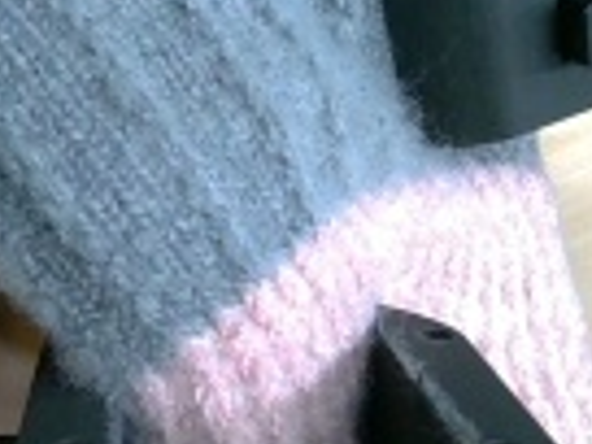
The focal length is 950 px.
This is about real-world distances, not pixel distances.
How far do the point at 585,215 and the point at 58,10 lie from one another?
0.307m

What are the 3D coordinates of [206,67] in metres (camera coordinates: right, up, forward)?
(-0.009, 0.015, 0.094)

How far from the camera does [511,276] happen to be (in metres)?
0.139

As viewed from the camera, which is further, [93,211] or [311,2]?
[311,2]

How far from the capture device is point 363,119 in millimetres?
125

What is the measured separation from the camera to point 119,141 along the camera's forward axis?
0.089 metres

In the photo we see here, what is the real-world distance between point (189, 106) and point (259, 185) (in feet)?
0.033

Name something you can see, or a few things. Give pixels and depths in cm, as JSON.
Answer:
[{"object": "grey knitted wool glove", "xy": [115, 84], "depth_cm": 9.0}]

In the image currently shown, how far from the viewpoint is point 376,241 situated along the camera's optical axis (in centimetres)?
10.8

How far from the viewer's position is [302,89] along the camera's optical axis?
118 mm

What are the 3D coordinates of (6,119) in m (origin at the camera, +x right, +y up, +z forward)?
(-0.026, 0.009, 0.085)

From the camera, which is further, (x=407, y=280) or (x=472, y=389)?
(x=407, y=280)

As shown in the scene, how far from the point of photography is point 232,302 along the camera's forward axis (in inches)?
3.58

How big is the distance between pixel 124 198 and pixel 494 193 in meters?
0.070

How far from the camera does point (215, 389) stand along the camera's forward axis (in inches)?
3.44

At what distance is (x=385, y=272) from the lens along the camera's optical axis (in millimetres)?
108
